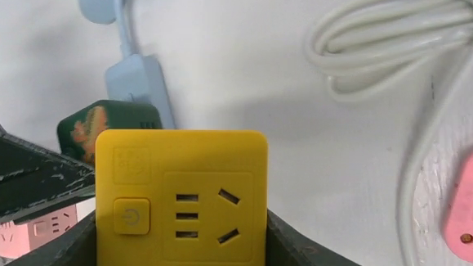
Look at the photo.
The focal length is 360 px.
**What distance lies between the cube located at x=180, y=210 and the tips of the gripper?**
It measures 3.3 cm.

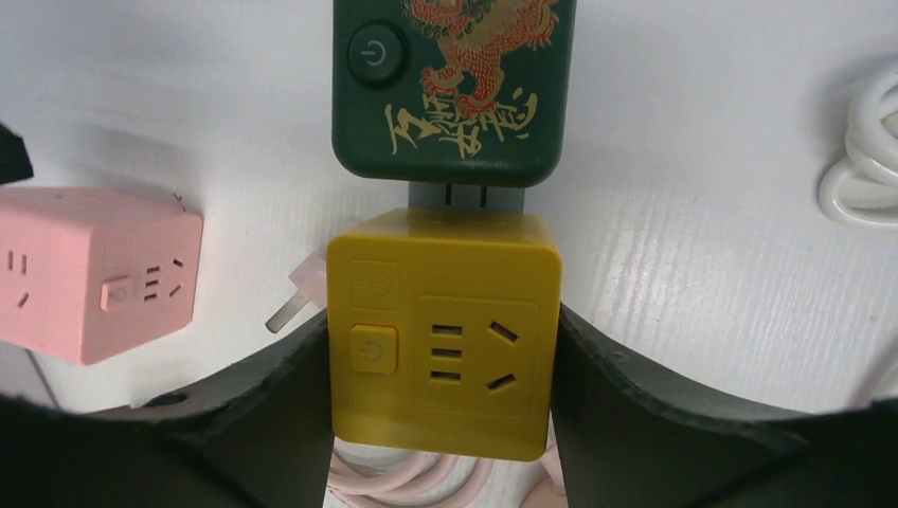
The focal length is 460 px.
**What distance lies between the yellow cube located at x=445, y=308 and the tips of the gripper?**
It measures 4.3 cm.

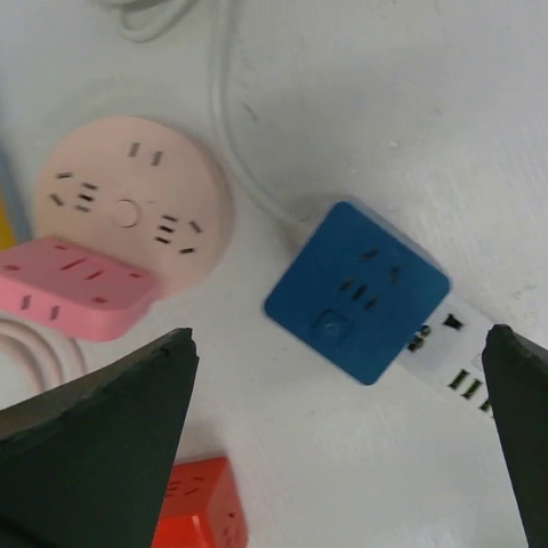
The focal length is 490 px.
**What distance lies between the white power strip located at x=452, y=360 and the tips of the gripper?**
It measures 17.0 cm.

